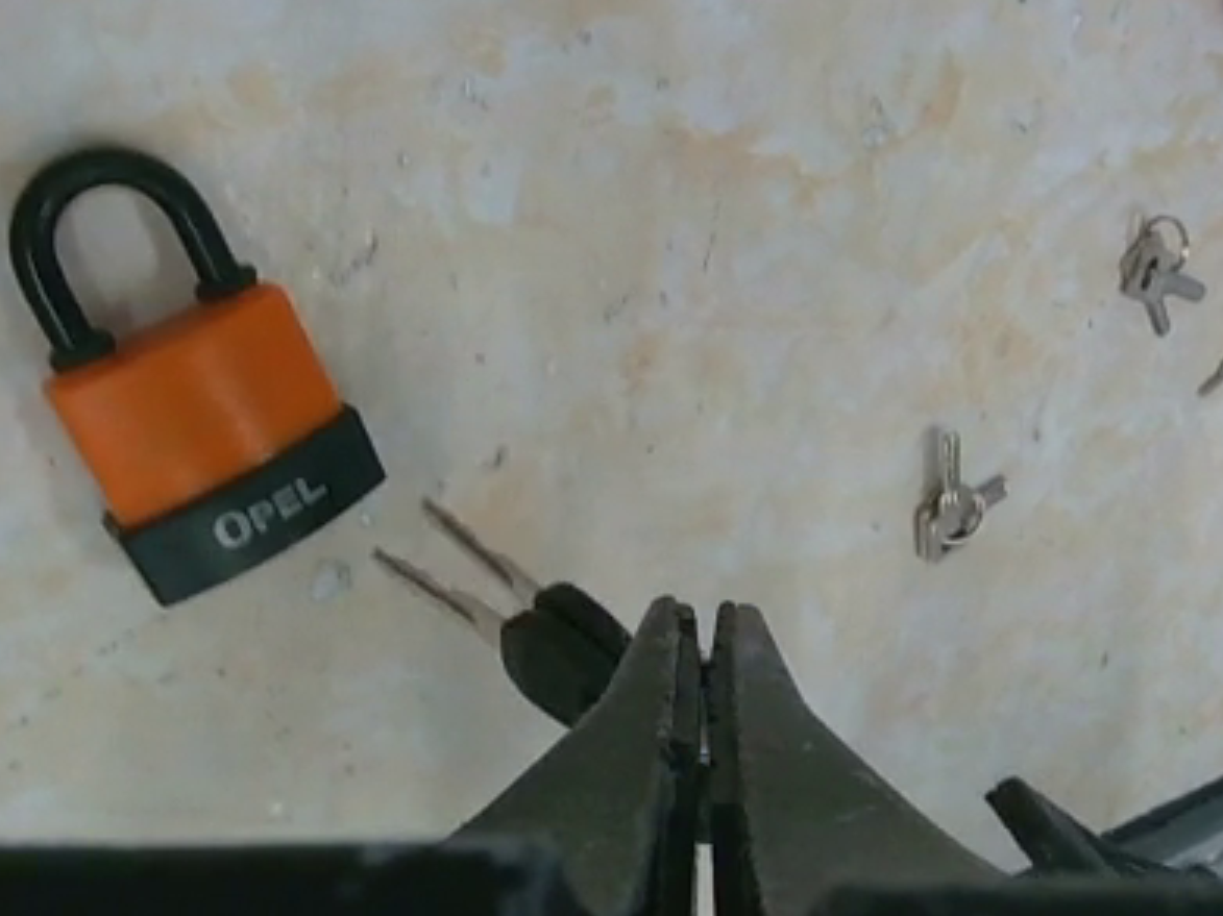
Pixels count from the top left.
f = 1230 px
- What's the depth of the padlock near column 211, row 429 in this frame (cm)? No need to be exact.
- Around 20 centimetres.
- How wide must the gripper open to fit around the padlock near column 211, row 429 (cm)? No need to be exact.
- I'd put it at 4 centimetres.
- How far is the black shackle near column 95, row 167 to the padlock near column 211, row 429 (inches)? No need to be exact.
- They're about 2 inches apart.
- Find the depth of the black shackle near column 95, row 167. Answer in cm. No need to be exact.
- It's 19 centimetres away.
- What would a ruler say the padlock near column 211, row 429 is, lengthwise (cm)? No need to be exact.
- I make the padlock near column 211, row 429 about 7 centimetres.
